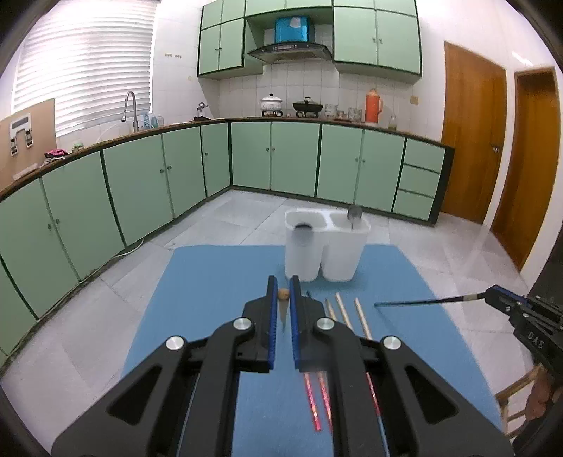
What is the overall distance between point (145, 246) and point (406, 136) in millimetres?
2180

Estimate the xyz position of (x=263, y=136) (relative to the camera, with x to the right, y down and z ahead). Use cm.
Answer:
(-18.8, -90.0, 191.4)

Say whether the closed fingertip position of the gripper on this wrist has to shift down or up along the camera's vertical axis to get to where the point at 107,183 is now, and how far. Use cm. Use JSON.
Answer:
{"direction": "up", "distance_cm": 32.1}

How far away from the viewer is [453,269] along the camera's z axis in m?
1.183

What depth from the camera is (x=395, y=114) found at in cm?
179.1

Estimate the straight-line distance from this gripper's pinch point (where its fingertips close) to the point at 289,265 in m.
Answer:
0.267

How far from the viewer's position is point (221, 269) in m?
0.436

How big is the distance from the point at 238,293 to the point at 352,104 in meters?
2.267

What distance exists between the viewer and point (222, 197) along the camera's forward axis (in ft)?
6.963

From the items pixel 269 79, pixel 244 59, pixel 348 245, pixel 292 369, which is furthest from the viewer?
pixel 269 79

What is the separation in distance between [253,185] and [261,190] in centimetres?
10.5

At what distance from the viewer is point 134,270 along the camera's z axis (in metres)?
1.097

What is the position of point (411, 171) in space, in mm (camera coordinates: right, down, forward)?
(1081, -500, 1551)

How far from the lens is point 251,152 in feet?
6.709

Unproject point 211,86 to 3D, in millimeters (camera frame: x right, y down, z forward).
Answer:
(-905, -1823, 2173)

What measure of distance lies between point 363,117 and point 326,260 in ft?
5.713

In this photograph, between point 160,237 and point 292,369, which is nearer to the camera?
point 292,369

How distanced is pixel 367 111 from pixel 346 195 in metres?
0.792

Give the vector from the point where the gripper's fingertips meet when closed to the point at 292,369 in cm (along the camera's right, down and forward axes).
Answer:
(1.3, 15.7, 12.5)

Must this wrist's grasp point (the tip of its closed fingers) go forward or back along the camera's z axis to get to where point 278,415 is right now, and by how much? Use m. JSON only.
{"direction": "forward", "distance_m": 0.063}

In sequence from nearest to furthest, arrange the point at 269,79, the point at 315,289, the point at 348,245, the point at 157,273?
the point at 348,245 < the point at 315,289 < the point at 157,273 < the point at 269,79

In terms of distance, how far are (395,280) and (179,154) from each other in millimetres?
1650

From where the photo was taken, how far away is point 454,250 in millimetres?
1375

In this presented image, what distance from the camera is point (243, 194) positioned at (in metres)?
2.203

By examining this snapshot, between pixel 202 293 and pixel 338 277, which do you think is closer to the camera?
pixel 202 293

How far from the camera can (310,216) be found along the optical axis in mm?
404

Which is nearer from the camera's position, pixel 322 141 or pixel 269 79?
pixel 322 141
